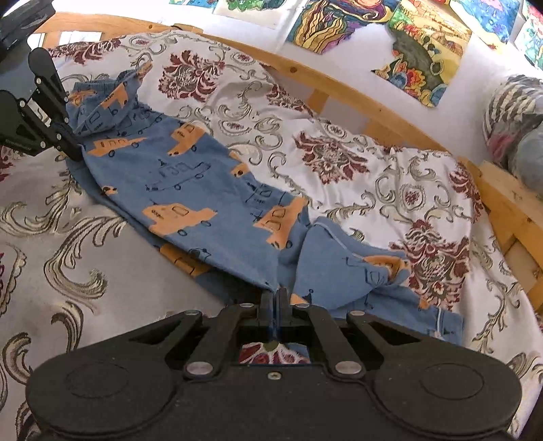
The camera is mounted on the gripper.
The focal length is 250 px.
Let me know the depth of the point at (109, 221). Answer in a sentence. The point at (109, 221) has a depth from the camera of 7.2 inches.
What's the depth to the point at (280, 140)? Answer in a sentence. The z-distance from the camera to the point at (280, 140) is 18.0 inches.
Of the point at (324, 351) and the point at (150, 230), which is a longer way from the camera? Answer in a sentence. For the point at (324, 351) versus the point at (150, 230), the deeper object is the point at (150, 230).
